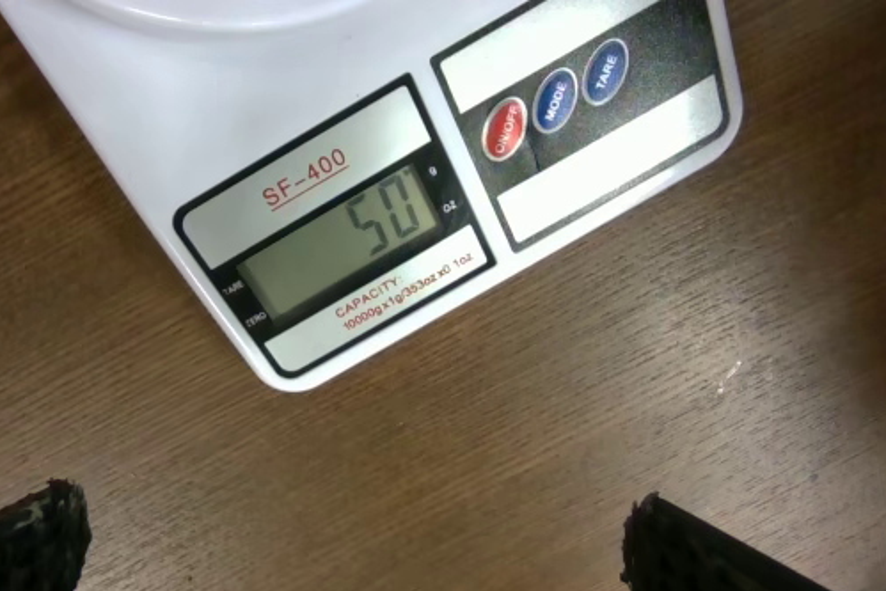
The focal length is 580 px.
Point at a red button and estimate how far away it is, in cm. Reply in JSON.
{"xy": [505, 125], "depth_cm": 14.6}
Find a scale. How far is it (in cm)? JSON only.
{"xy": [363, 149], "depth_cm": 14.3}
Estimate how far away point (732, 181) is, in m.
0.18
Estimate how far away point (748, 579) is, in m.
0.07
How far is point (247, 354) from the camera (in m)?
0.16
